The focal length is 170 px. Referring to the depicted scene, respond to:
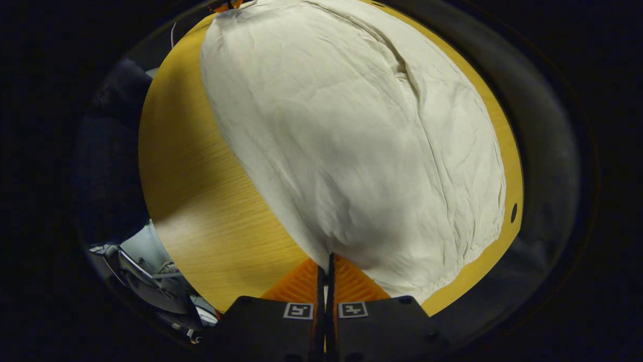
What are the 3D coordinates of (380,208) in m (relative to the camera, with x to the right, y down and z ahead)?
(0.053, 0.028, 0.145)

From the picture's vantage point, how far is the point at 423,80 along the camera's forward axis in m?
0.145

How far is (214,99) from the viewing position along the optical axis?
0.436 feet

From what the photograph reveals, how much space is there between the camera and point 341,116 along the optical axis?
0.140 metres

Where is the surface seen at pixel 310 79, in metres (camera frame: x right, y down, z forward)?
(-0.011, -0.111, 0.136)

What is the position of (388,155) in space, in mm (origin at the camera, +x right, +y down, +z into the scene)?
(60, -26, 144)

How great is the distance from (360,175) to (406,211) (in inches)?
2.44

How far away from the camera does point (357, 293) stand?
7.8cm

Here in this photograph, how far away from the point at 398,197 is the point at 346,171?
0.185 feet

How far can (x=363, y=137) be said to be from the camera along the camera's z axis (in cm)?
14.2

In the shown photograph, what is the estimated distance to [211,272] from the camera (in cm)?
14.7

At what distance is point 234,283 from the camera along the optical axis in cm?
14.8

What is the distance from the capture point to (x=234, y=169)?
0.464 ft

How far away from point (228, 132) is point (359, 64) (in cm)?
15.7

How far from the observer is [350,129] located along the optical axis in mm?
141

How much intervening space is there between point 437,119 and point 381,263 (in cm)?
19.0

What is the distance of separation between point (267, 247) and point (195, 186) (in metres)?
0.103

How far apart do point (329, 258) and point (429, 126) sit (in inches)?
7.16
